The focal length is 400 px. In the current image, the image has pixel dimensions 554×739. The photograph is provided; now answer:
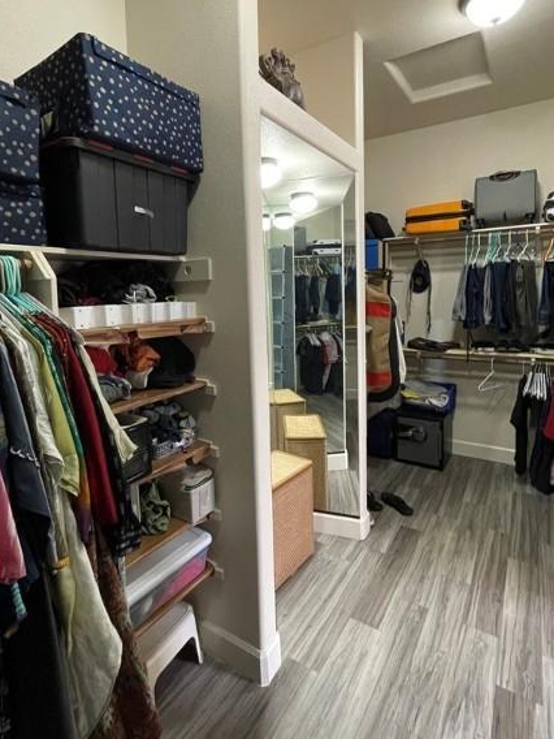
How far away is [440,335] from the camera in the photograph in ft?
11.8

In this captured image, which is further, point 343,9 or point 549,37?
point 549,37

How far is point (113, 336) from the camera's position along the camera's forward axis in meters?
1.14

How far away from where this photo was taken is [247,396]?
1.42 metres

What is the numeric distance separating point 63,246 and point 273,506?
4.74 feet

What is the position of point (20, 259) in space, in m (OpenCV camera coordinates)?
(-0.67, -0.29, 0.98)

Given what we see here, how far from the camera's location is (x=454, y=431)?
11.9 ft

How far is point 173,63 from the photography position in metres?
1.32

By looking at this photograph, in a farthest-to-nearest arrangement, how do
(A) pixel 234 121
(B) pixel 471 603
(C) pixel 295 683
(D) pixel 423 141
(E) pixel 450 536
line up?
(D) pixel 423 141 → (E) pixel 450 536 → (B) pixel 471 603 → (C) pixel 295 683 → (A) pixel 234 121

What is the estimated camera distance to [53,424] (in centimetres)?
90

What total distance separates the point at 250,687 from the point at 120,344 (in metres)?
1.35

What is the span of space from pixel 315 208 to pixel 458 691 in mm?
2336

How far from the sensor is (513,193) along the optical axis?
293 centimetres

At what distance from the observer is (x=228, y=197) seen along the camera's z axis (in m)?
1.31

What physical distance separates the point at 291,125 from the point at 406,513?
234 cm

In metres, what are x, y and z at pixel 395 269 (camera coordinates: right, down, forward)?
(1.09, -0.95, 3.68)

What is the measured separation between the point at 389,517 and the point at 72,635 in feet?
6.90

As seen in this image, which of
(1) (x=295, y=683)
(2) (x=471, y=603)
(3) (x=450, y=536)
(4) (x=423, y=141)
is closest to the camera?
(1) (x=295, y=683)

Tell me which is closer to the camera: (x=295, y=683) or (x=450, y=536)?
(x=295, y=683)

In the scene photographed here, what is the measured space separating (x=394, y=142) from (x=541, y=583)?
3336 millimetres

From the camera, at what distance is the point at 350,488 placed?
2515 millimetres

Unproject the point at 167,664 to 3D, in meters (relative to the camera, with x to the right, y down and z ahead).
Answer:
(-0.40, 1.04, 1.56)

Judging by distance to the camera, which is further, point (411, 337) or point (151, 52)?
point (411, 337)
